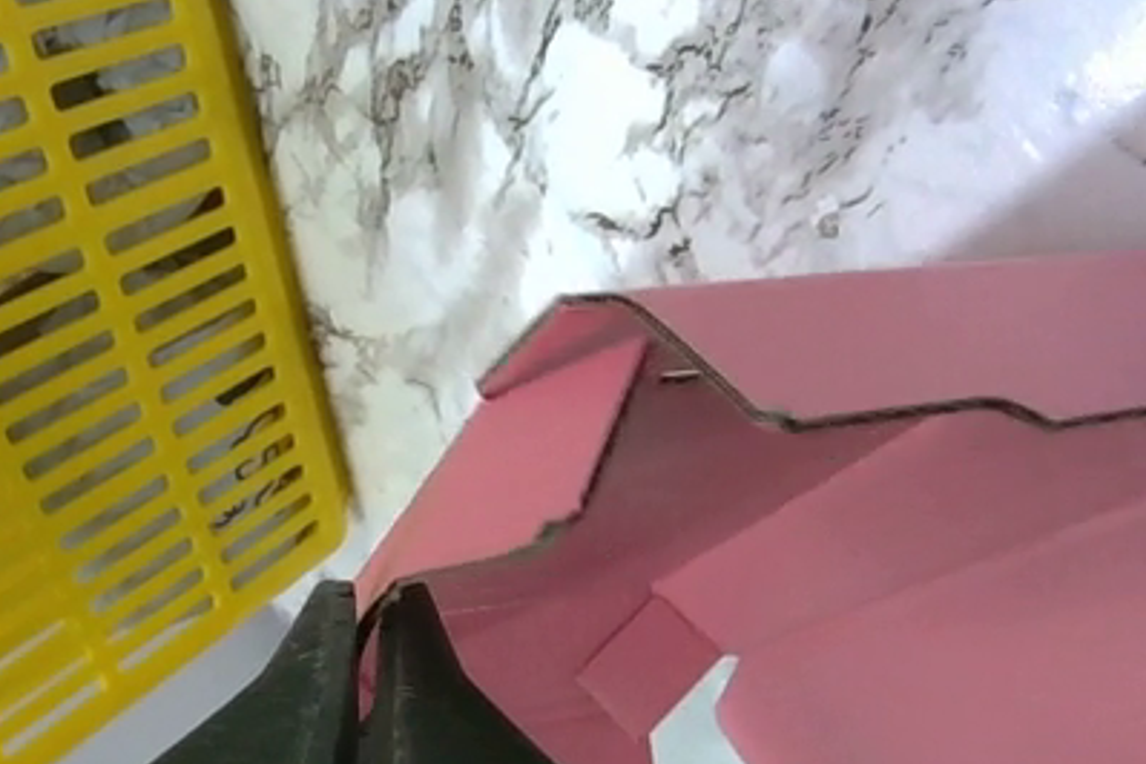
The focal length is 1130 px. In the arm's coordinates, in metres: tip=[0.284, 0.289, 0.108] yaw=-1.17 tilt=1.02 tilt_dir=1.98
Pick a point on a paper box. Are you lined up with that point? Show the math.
Paper box: at (897, 498)
Going straight down, the gripper lands at: (874, 348)
Error right in the picture ≈ 0.019 m
Error up in the picture ≈ -0.012 m
Picture right, in the arm's axes = (cos(yaw), sin(yaw)) = (cos(-1.17), sin(-1.17)) = (0.390, -0.921)
Picture up, in the arm's axes = (-sin(yaw), cos(yaw)) = (0.921, 0.390)
Move = error right * picture right + error up * picture up = 0.019 * (0.390, -0.921) + (-0.012) * (0.921, 0.390) = (-0.004, -0.022) m
Goal = tip + move = (0.284, 0.289) + (-0.004, -0.022) = (0.280, 0.267) m
Length of the move = sqrt((-0.004)^2 + (-0.022)^2) = 0.022 m
Lined up (within 0.02 m)? 0.022 >= 0.02, so no
